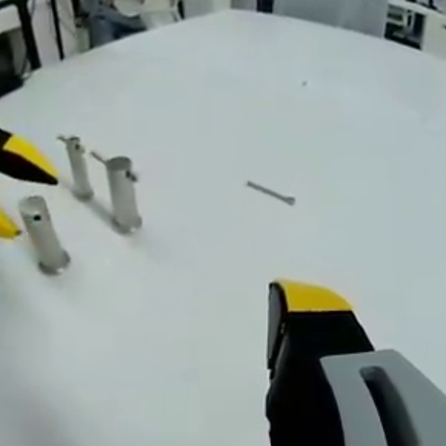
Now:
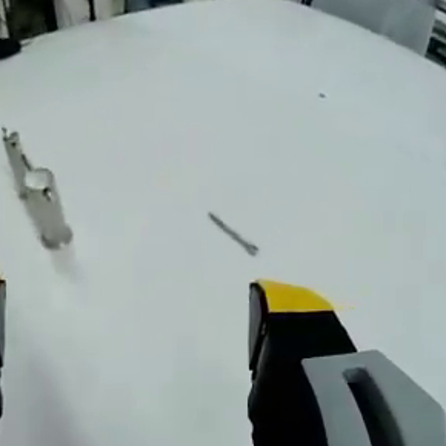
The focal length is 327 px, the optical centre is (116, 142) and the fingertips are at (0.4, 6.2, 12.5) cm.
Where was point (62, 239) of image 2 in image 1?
[133, 224]
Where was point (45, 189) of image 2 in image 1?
[127, 173]
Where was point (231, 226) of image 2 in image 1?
[268, 187]
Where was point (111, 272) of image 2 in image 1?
[184, 241]
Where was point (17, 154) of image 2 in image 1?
[81, 154]
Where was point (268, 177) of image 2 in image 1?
[282, 149]
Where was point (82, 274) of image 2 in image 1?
[159, 248]
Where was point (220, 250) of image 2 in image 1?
[265, 206]
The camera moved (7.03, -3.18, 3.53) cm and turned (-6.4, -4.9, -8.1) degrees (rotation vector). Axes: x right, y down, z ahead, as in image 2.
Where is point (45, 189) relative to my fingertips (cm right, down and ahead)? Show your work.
Same point in image 1: (127, 173)
Lens distortion: small
Without the rotation = (127, 173) rotated by (6.4, 4.9, 8.1) degrees = (153, 140)
Shift in x = 153 − 45 = 108 px
Pixels from centre = 153 − 116 = 37 px
Depth = (focal length × move right − pixels from centre × move ahead) ÷ shift = (327 × 7.03 − 37 × 3.53) ÷ 108 = (2298.81 − 130.61) ÷ 108 = 2168.2 ÷ 108 = 20.1 cm
Right of the camera ≈ -4.5 cm
Down from the camera ≈ 3.0 cm
From the fingertips = (right, down, depth) − fingertips = (-4.5, 3.0, 20.1) − (0.4, 6.2, 12.5) = (-4.9, -3.2, 7.6) cm
Would the fingertips close on that exact spot? no
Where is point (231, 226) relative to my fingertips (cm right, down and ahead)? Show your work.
Same point in image 1: (268, 187)
Lens distortion: too large to triangulate
Estimated depth ≈ 24.0 cm
Right of the camera ≈ 9.1 cm
Down from the camera ≈ 6.6 cm
From the fingertips = (right, down, depth) − fingertips = (9.1, 6.6, 24.0) − (0.4, 6.2, 12.5) = (8.7, 0.4, 11.5) cm
Would the fingertips close on that exact spot? no
